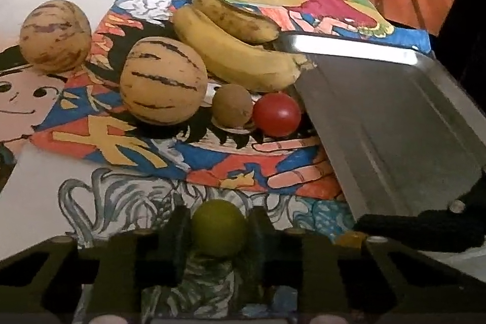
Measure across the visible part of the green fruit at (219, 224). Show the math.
True size: about 2.4 cm
Edge pixels: (219, 200), (219, 258)
Size in the image = 258 - 200 = 58 px
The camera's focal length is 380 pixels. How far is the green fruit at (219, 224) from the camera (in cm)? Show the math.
Depth = focal length * true size / size in the image = 380 * 2.4 / 58 = 15.7 cm
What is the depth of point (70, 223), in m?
0.154
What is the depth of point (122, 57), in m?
0.284
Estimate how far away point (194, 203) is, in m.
0.184
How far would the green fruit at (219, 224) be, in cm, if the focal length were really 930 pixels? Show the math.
Depth = focal length * true size / size in the image = 930 * 2.4 / 58 = 38.5 cm
